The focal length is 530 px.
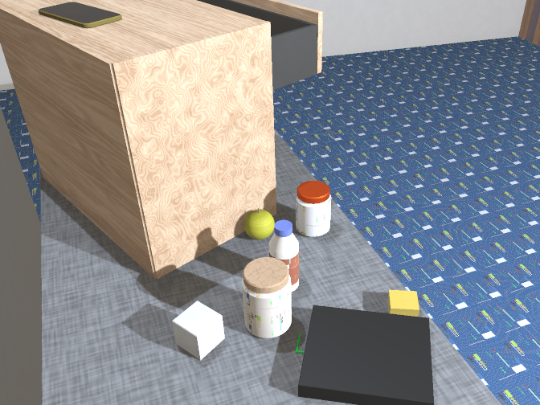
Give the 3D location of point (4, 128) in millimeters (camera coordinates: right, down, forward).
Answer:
(-949, -266, 1949)

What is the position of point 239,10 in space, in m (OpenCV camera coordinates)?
(-0.064, -0.410, 1.140)

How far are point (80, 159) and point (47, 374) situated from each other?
0.394 metres

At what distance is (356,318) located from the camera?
2.732 ft

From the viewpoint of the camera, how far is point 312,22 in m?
1.004

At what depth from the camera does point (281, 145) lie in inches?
54.15

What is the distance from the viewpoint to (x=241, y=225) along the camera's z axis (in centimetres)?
106.2

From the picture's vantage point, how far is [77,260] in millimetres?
1019

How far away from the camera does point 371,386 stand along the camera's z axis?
0.728 m

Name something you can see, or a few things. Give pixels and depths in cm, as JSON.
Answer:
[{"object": "block", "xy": [198, 329], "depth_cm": 79.2}, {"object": "bottle", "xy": [286, 249], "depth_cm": 87.3}, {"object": "phone", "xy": [79, 14], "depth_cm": 93.0}]

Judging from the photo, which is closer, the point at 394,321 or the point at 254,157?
the point at 394,321

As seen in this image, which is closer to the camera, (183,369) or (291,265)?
(183,369)

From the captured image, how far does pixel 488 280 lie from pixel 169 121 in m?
1.621

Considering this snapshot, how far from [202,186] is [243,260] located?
0.538ft

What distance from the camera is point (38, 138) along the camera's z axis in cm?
117.4

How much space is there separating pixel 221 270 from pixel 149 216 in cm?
17.3

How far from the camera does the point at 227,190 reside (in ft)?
3.260

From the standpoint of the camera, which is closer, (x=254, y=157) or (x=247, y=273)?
(x=247, y=273)
